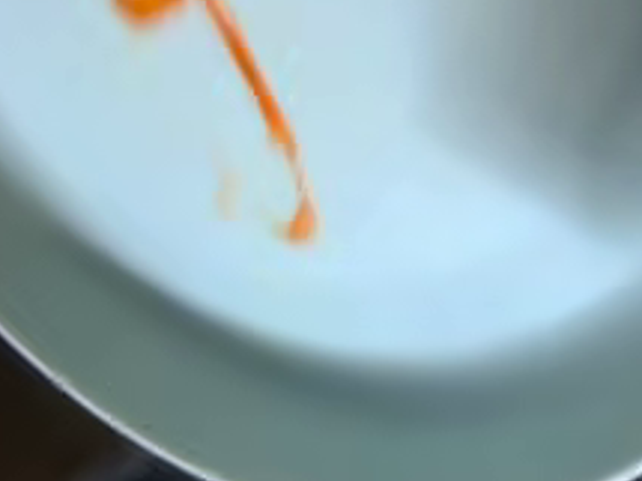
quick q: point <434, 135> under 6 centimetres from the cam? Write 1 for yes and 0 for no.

0

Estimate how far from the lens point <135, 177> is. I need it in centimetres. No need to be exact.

It's roughly 17 centimetres from the lens.

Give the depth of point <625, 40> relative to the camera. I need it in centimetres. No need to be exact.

About 10 centimetres.

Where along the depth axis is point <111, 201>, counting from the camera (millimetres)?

Somewhere near 172 millimetres.

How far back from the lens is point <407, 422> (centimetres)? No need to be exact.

Approximately 14 centimetres.

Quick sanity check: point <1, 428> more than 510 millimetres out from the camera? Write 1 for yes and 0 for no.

0

